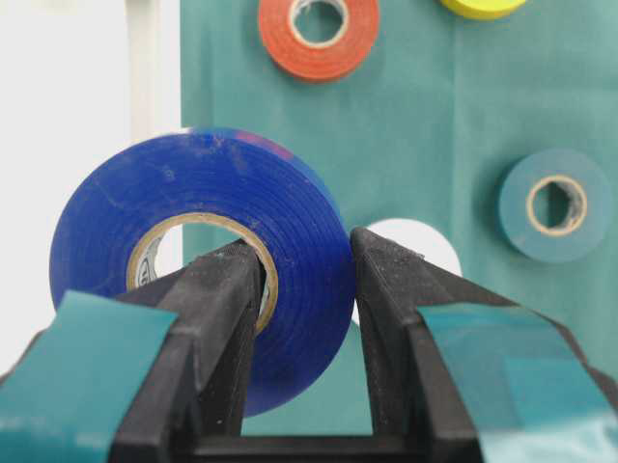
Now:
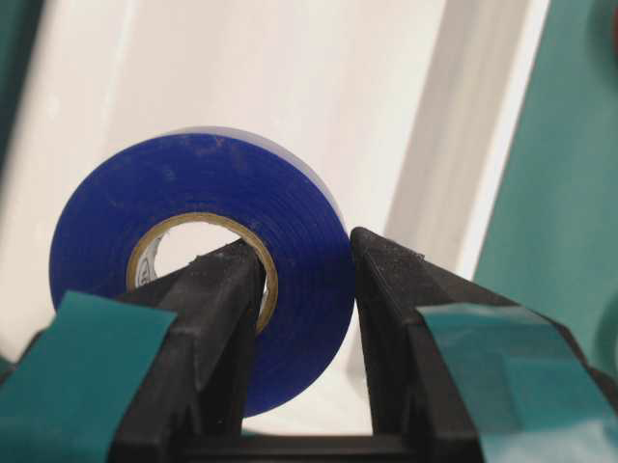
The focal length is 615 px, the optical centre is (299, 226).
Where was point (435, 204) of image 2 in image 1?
hidden
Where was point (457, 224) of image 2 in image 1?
hidden
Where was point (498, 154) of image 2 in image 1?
hidden
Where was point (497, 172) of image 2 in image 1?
hidden
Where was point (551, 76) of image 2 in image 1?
[224, 89]
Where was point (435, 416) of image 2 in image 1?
on the gripper
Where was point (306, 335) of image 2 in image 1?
moved
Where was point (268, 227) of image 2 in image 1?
moved
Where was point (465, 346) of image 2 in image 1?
on the gripper
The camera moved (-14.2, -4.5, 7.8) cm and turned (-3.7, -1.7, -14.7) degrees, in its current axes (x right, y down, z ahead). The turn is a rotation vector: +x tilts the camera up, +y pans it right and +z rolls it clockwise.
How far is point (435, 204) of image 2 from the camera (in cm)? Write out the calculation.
Match in image 1: hidden, so can't triangulate
Depth ≈ 32.0 cm
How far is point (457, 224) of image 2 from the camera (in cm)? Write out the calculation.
Match in image 1: hidden, so can't triangulate
Depth ≈ 29.6 cm
